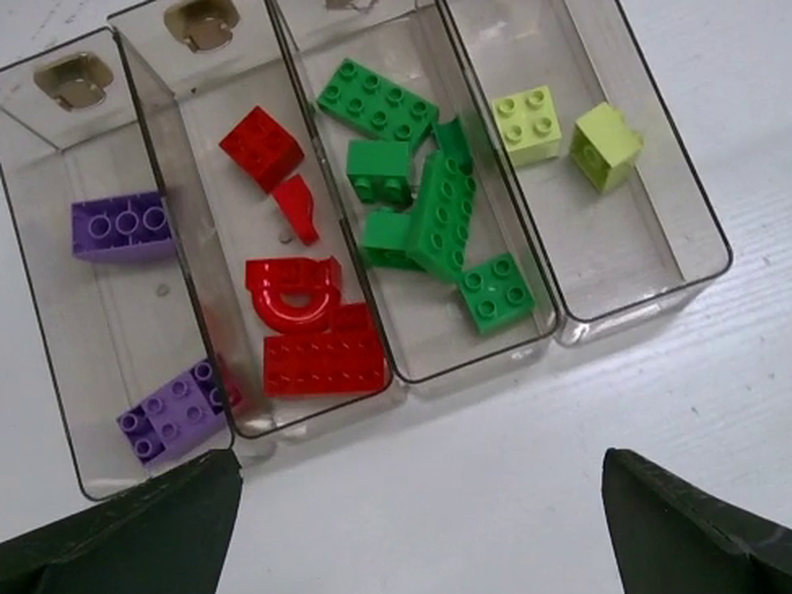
<question>After rotating the frame by 180°, which direction from the green brick @ [365, 100], left or right, would you look to find the purple brick @ [116, 228]?</question>
<answer>right</answer>
<question>If the image is cropped to the columns between its right edge and the green brick @ [365, 100]'s center, is the small green lego @ [607, 147]'s center inside the crop?</question>
<answer>yes</answer>
<question>Which way, right or left, should the purple brick @ [116, 228] be pushed, as seen from the camera, to bring it to the middle of the picture?</question>
<answer>right</answer>
